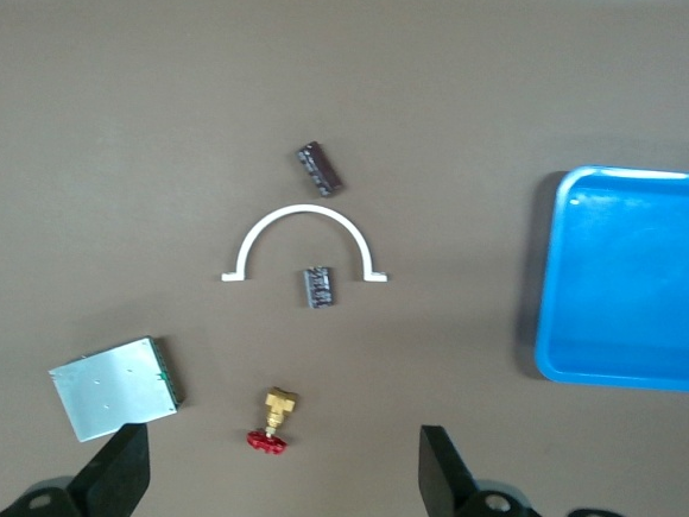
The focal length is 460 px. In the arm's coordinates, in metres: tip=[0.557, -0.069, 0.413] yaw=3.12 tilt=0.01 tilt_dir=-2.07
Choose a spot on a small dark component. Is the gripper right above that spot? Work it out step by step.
Small dark component: pixel (313, 157)
Going straight down, the gripper lands at: (304, 298)
Error right in the image ≈ 0.014 m
Error up in the image ≈ 0.168 m
Image right, in the arm's axes = (cos(yaw), sin(yaw)) = (cos(3.12), sin(3.12)) = (-1.000, 0.022)
Image up, in the arm's axes = (-sin(yaw), cos(yaw)) = (-0.022, -1.000)
Move = error right · image right + error up · image up = 0.014 · (-1.000, 0.022) + 0.168 · (-0.022, -1.000) = (-0.018, -0.168) m
Goal = tip + move = (0.557, -0.069) + (-0.018, -0.168) = (0.539, -0.237) m
Distance to move = √((-0.018)² + (-0.168)²) = 0.169 m
Lined up (within 0.02 m)? 0.169 ≥ 0.02, so no
